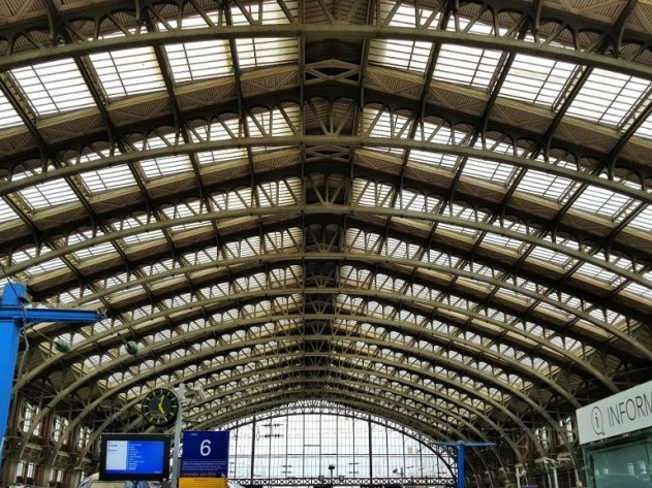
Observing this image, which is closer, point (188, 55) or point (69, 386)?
point (188, 55)

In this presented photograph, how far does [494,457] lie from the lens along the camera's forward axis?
77195 millimetres

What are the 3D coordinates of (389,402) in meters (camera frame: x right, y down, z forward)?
(7.06, 17.80, 72.29)

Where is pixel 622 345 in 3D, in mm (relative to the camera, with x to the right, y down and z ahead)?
(18570, 6342, 39950)

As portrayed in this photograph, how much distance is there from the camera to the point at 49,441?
55.1m

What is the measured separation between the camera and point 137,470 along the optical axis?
657 inches

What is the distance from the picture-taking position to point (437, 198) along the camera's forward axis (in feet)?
95.9

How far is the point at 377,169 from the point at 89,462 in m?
49.9

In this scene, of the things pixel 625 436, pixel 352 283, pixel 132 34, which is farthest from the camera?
pixel 352 283

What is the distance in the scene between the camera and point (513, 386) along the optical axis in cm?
5295

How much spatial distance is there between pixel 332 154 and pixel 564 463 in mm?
40823

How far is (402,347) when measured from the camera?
161 ft

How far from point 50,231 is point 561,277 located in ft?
83.8

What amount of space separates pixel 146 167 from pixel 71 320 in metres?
12.7

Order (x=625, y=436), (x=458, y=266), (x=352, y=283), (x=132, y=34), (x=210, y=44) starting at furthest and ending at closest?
(x=352, y=283) → (x=458, y=266) → (x=210, y=44) → (x=132, y=34) → (x=625, y=436)

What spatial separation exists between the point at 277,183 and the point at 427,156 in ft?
23.4

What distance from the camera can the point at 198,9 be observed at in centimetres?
1732

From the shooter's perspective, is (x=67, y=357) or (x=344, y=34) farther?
(x=67, y=357)

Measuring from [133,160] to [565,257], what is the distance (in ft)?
72.0

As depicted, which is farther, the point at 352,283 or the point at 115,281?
the point at 352,283

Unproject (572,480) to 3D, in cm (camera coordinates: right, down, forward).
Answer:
(2100, 2012, 5440)

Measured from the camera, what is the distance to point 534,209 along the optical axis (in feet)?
93.4

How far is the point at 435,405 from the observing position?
220 feet
